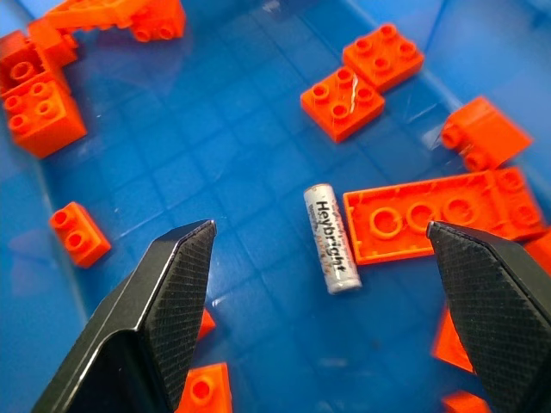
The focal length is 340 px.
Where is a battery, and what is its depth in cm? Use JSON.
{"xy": [325, 221], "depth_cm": 13.7}
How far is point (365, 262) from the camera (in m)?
0.136
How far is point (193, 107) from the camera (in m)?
0.188
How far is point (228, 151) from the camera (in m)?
0.174
